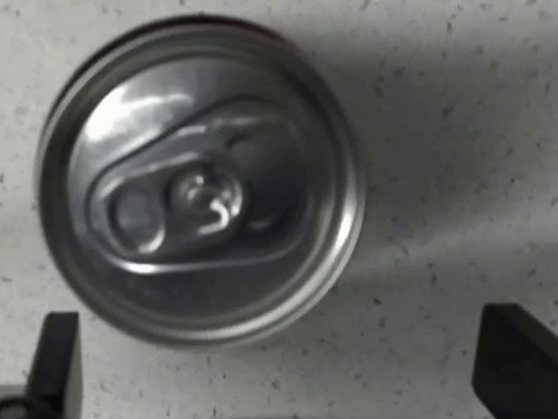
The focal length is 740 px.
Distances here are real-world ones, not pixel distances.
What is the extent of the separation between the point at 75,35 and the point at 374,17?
0.282ft

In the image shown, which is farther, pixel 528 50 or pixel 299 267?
pixel 528 50

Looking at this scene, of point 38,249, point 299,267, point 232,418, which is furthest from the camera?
point 232,418

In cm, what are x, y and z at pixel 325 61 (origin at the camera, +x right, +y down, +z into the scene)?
(1.2, -4.3, 22.5)

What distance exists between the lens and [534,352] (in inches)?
5.73

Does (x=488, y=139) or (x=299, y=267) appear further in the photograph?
(x=488, y=139)

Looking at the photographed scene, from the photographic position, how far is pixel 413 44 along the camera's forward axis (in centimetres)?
22.9

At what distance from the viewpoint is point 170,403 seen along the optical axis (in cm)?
24.0

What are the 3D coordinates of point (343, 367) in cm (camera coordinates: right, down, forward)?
(2.1, 5.2, 24.9)

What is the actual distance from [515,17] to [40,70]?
13.7 centimetres

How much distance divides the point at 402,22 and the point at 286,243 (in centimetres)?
10.8

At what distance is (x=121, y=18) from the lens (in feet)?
0.693

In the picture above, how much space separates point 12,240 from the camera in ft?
0.719

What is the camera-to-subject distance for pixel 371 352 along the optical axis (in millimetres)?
249

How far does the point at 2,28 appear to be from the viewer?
0.674ft

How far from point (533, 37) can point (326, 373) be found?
118 millimetres

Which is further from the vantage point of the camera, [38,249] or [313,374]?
[313,374]

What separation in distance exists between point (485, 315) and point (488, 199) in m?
0.085

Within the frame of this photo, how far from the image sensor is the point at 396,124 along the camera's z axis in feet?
0.765

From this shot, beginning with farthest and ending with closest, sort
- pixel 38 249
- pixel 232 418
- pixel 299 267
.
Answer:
pixel 232 418, pixel 38 249, pixel 299 267

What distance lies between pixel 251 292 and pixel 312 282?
12 millimetres

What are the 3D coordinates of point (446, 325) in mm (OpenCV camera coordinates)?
(53, 38, 252)

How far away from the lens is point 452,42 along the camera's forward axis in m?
0.230
